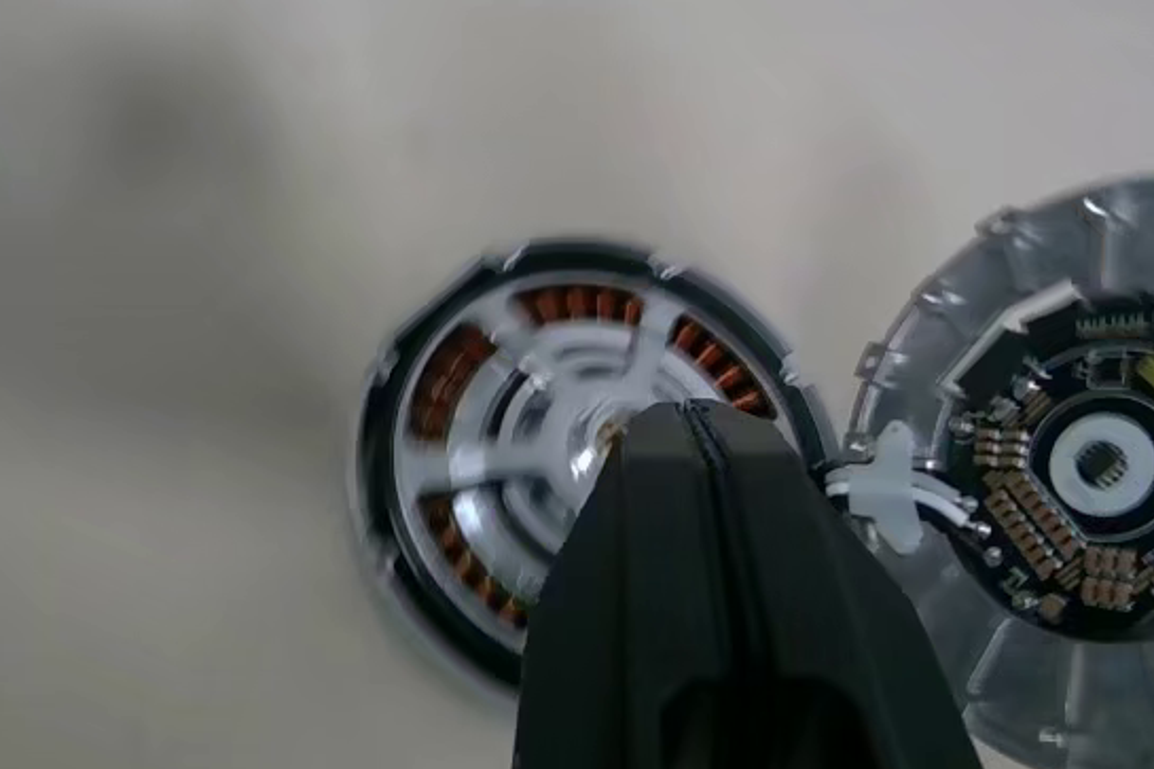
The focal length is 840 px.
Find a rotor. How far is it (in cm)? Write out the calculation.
Position in the image: (532, 445)
Edge pixels: (371, 573), (734, 294)
Size in the image = sqrt((734 - 371)^2 + (573 - 294)^2) = 458 px
True size ≈ 8.8 cm
Distance from the camera = focal length * true size / size in the image = 840 * 8.8 / 458 = 16.1 cm
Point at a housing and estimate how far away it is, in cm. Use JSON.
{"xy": [1110, 700], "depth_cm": 11.8}
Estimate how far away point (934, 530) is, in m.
0.142
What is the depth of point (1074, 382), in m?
0.134
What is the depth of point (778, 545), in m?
0.066
